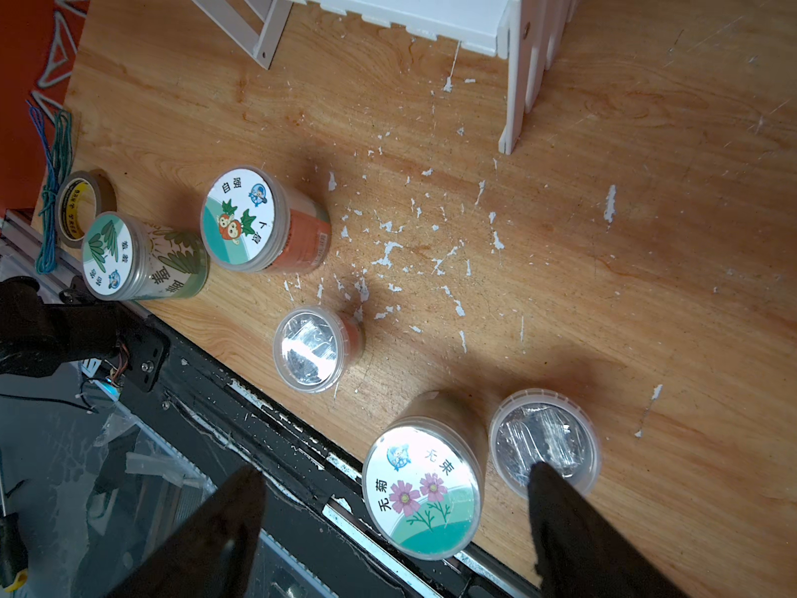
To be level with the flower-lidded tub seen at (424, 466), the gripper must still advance 9.1 centimeters.
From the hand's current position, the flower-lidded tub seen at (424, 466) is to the right.
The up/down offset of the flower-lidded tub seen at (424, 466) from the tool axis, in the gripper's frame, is 11.1 centimeters down.
